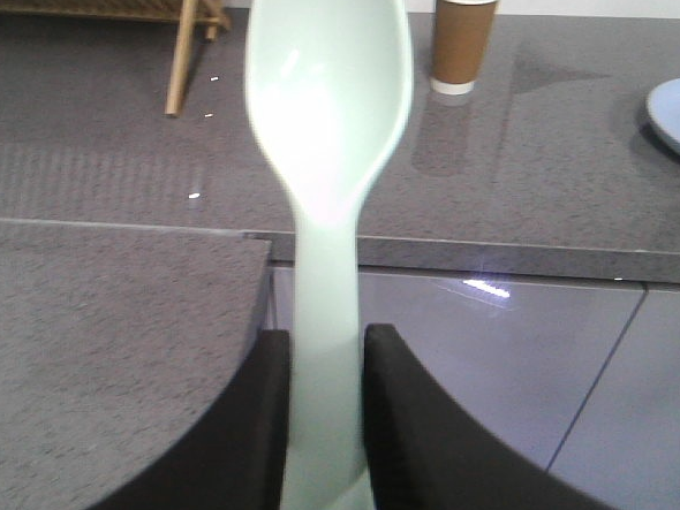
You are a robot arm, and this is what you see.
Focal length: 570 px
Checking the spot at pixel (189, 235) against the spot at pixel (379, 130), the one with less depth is the spot at pixel (379, 130).
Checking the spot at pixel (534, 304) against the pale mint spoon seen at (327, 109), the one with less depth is the pale mint spoon seen at (327, 109).
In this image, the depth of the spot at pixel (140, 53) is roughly 854 mm.
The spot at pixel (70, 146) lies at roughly 676 mm from the camera.
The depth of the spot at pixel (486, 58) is 851 mm.
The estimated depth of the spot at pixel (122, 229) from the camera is 574 mm.
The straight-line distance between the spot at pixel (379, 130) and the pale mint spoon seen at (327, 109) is 14 mm.
